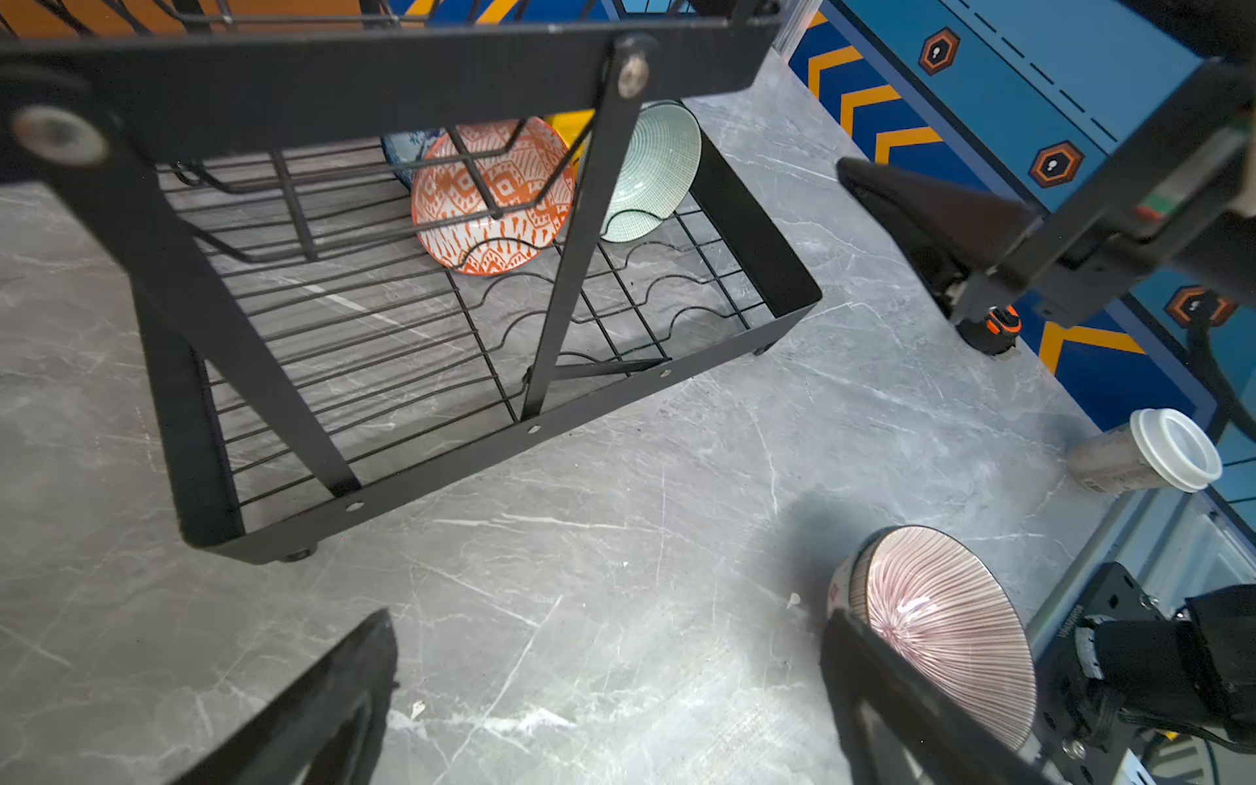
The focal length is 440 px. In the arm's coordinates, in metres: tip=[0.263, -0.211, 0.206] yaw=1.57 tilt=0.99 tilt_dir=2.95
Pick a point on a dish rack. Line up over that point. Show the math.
Dish rack: at (350, 371)
Where the gripper would land: (515, 642)
Gap right in the image ≈ -0.123 m
Gap up in the image ≈ 0.151 m
Image right, in the arm's axes = (cos(yaw), sin(yaw)) = (cos(1.57), sin(1.57)) = (0.001, 1.000)
Image up, in the arm's axes = (-sin(yaw), cos(yaw)) = (-1.000, 0.001)
Move = gap right × image right + gap up × image up = -0.123 × (0.001, 1.000) + 0.151 × (-1.000, 0.001) = (-0.151, -0.123) m
Target = tip + move = (0.263, -0.211) + (-0.151, -0.123) = (0.112, -0.334) m
Distance to move = √((-0.151)² + (-0.123)²) = 0.195 m
Lined up to begin with (within 0.02 m)? 0.195 ≥ 0.02, so no
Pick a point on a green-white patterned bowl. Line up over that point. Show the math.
Green-white patterned bowl: at (664, 148)
Where the gripper would land: (515, 642)
Gap right in the image ≈ 0.088 m
Gap up in the image ≈ 0.350 m
Image right, in the arm's axes = (cos(yaw), sin(yaw)) = (cos(1.57), sin(1.57)) = (0.001, 1.000)
Image up, in the arm's axes = (-sin(yaw), cos(yaw)) = (-1.000, 0.001)
Move = gap right × image right + gap up × image up = 0.088 × (0.001, 1.000) + 0.350 × (-1.000, 0.001) = (-0.350, 0.088) m
Target = tip + move = (0.263, -0.211) + (-0.350, 0.088) = (-0.087, -0.123) m
Distance to move = √((-0.350)² + 0.088²) = 0.361 m
Lined up to begin with (within 0.02 m)? 0.361 ≥ 0.02, so no
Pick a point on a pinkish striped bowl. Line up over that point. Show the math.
Pinkish striped bowl: at (913, 584)
Where the gripper would land: (515, 642)
Gap right in the image ≈ 0.268 m
Gap up in the image ≈ 0.030 m
Image right, in the arm's axes = (cos(yaw), sin(yaw)) = (cos(1.57), sin(1.57)) = (0.001, 1.000)
Image up, in the arm's axes = (-sin(yaw), cos(yaw)) = (-1.000, 0.001)
Move = gap right × image right + gap up × image up = 0.268 × (0.001, 1.000) + 0.030 × (-1.000, 0.001) = (-0.030, 0.268) m
Target = tip + move = (0.263, -0.211) + (-0.030, 0.268) = (0.233, 0.057) m
Distance to move = √((-0.030)² + 0.268²) = 0.270 m
Lined up to begin with (within 0.02 m)? 0.270 ≥ 0.02, so no
